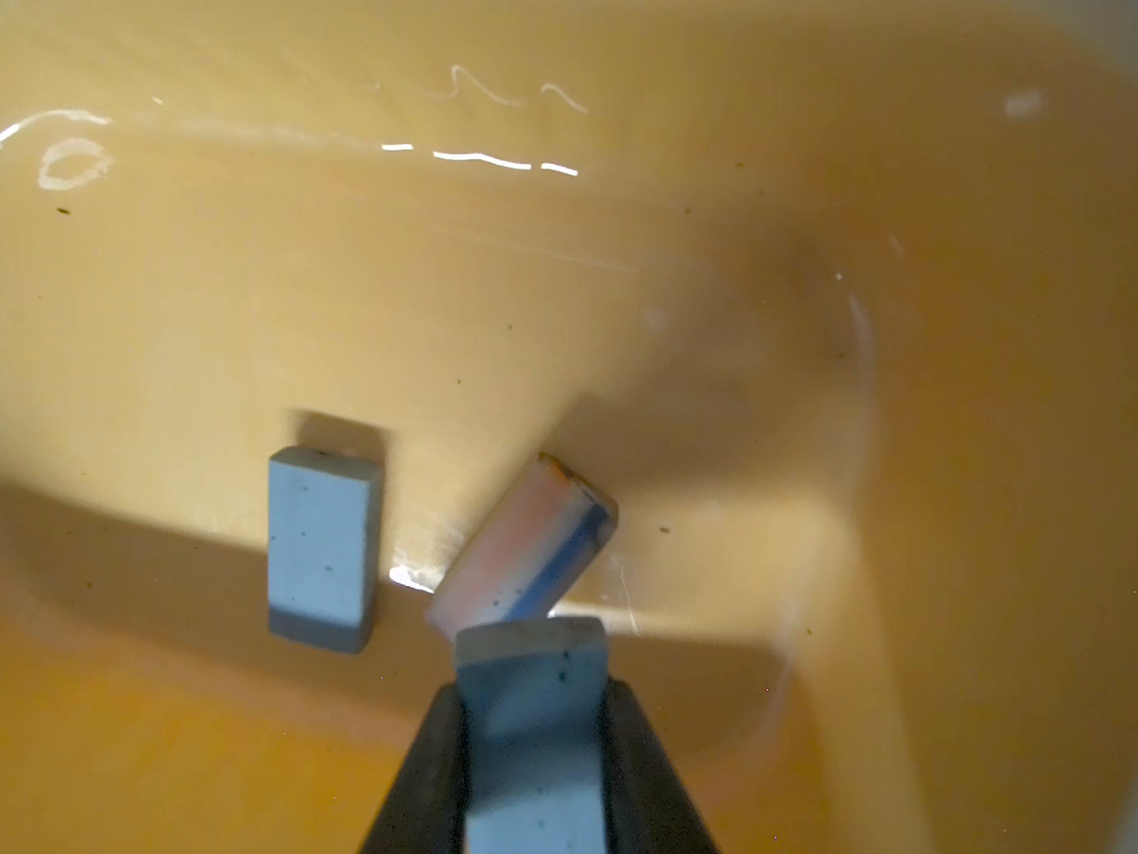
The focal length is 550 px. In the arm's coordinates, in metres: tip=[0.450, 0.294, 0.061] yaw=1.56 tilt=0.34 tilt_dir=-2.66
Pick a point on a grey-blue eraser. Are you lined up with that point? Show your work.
Grey-blue eraser: pixel (531, 731)
Spot straight below the gripper: (521, 703)
Error right in the image: about 0.003 m
Error up in the image: about 0.004 m
Image right, in the arm's axes = (cos(yaw), sin(yaw)) = (cos(1.56), sin(1.56)) = (0.011, 1.000)
Image up, in the arm's axes = (-sin(yaw), cos(yaw)) = (-1.000, 0.011)
Move = error right * image right + error up * image up = 0.003 * (0.011, 1.000) + 0.004 * (-1.000, 0.011) = (-0.004, 0.003) m
New position = tip + move = (0.450, 0.294) + (-0.004, 0.003) = (0.446, 0.297) m
Distance to move = sqrt((-0.004)^2 + 0.003^2) = 0.005 m
Lined up (within 0.02 m)? 0.005 < 0.02, so yes
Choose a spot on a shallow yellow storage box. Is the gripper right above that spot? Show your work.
Shallow yellow storage box: pixel (236, 265)
Spot straight below the gripper: (521, 703)
Error right in the image: about -0.075 m
Error up in the image: about 0.070 m
Image right, in the arm's axes = (cos(yaw), sin(yaw)) = (cos(1.56), sin(1.56)) = (0.011, 1.000)
Image up, in the arm's axes = (-sin(yaw), cos(yaw)) = (-1.000, 0.011)
Move = error right * image right + error up * image up = -0.075 * (0.011, 1.000) + 0.070 * (-1.000, 0.011) = (-0.071, -0.074) m
New position = tip + move = (0.450, 0.294) + (-0.071, -0.074) = (0.379, 0.220) m
Distance to move = sqrt((-0.071)^2 + (-0.074)^2) = 0.103 m
Lined up (within 0.02 m)? 0.103 >= 0.02, so no
